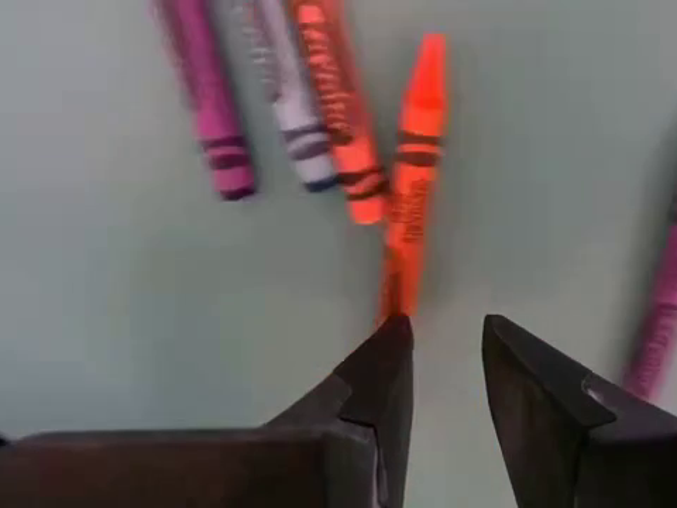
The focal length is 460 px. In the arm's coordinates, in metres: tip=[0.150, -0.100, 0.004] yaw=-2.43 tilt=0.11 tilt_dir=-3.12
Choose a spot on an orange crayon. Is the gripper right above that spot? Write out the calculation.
Orange crayon: pixel (330, 79)
Where the gripper would land: (428, 276)
Error right in the image ≈ -0.026 m
Error up in the image ≈ 0.058 m
Image right, in the arm's axes = (cos(yaw), sin(yaw)) = (cos(-2.43), sin(-2.43)) = (-0.757, -0.653)
Image up, in the arm's axes = (-sin(yaw), cos(yaw)) = (0.653, -0.757)
Move = error right × image right + error up × image up = -0.026 × (-0.757, -0.653) + 0.058 × (0.653, -0.757) = (0.058, -0.027) m
Target = tip + move = (0.150, -0.100) + (0.058, -0.027) = (0.208, -0.127) m
Distance to move = √(0.058² + (-0.027)²) = 0.064 m
Lined up (within 0.02 m)? 0.064 ≥ 0.02, so no
